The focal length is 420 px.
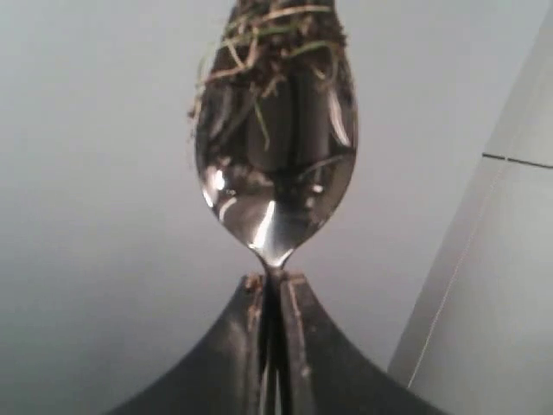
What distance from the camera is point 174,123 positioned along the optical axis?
2.289ft

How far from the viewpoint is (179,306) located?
832 millimetres

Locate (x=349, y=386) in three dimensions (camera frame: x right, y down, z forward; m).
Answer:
(0.011, 0.030, 0.066)

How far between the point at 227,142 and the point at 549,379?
1203mm

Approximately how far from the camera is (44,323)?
0.785 m

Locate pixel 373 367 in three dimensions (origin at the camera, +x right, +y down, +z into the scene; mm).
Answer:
(16, 29, 71)

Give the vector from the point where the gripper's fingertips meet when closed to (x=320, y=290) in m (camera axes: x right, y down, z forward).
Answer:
(0.093, 0.171, 0.738)

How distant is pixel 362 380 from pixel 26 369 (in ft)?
3.045

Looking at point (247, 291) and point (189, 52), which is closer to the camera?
point (247, 291)

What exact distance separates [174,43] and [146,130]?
143mm

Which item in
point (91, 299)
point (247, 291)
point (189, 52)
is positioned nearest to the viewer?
point (247, 291)

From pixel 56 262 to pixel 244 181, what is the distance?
0.749 meters

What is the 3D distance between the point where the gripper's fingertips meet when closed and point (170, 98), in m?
0.612

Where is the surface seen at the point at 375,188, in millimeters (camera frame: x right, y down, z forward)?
(186, -2, 791)

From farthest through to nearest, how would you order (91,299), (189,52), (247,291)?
(91,299) > (189,52) > (247,291)

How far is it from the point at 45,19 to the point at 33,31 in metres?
0.024

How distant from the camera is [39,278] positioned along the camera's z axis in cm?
75.1

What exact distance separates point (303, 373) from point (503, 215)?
1.013 meters

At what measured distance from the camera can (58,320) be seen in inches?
31.03

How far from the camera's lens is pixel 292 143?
4.25 inches

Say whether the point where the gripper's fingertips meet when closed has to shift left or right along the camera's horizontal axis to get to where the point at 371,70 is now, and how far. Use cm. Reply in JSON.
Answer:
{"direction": "right", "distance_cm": 15.6}

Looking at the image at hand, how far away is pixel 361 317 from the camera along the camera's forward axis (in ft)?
2.988

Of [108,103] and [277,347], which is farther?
[108,103]

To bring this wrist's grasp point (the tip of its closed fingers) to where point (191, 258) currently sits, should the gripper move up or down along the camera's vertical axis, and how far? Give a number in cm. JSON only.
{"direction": "down", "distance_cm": 9.5}

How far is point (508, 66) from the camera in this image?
2.442 feet

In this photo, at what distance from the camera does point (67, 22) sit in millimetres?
609
